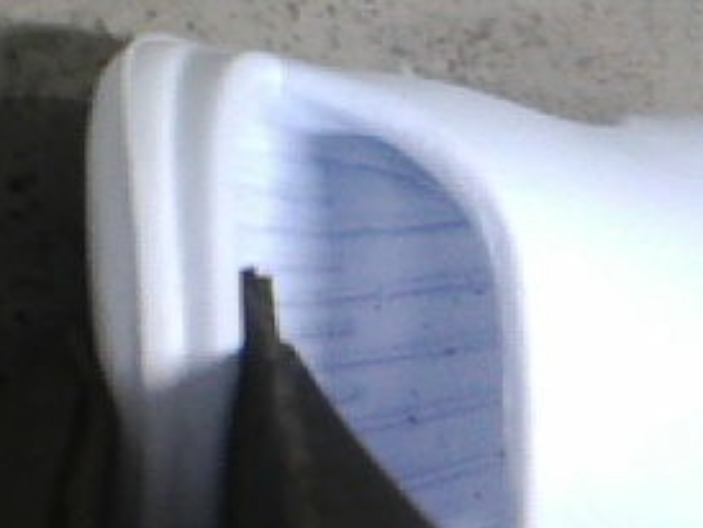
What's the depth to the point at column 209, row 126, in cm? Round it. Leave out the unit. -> 13
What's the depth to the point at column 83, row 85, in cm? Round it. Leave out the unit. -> 15
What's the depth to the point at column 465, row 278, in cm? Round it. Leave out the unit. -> 17
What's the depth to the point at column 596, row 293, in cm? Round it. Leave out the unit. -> 17
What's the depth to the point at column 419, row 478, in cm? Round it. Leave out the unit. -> 17
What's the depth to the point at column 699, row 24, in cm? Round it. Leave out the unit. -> 34
